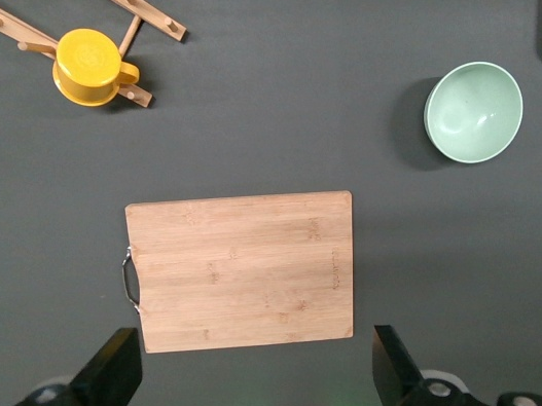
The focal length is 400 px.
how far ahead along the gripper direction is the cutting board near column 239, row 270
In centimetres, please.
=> 43.8 centimetres.
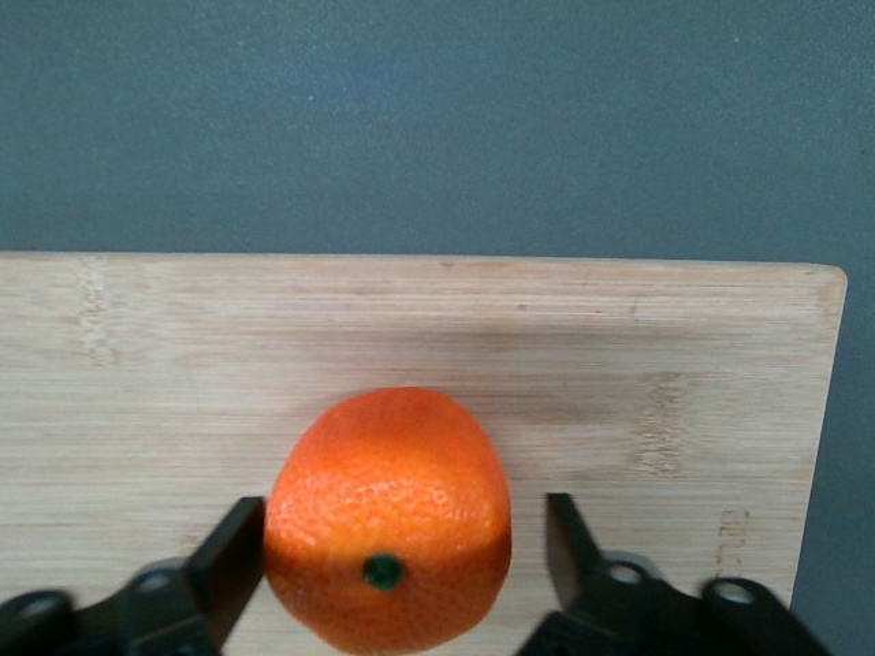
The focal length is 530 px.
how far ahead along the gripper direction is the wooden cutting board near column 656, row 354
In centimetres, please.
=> 1.3 centimetres.
